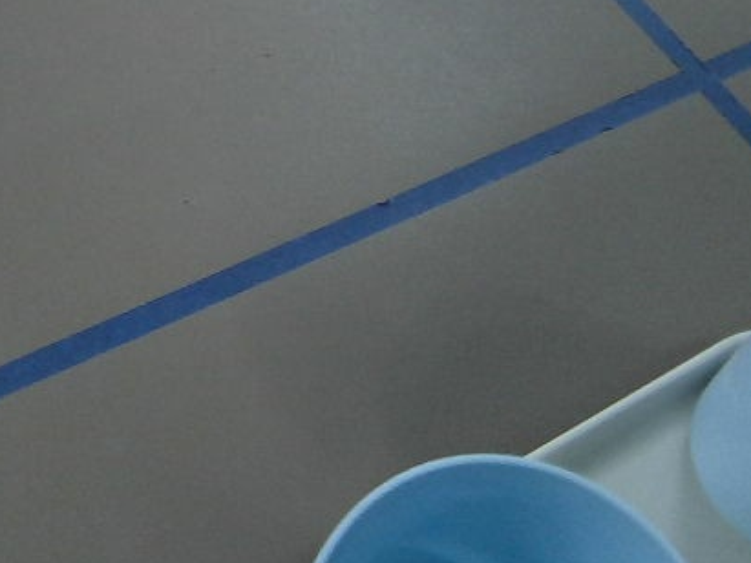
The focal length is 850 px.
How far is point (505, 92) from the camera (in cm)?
31.4
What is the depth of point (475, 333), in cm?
26.6
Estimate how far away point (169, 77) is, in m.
0.32
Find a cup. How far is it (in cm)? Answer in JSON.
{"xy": [474, 541], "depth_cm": 21.1}
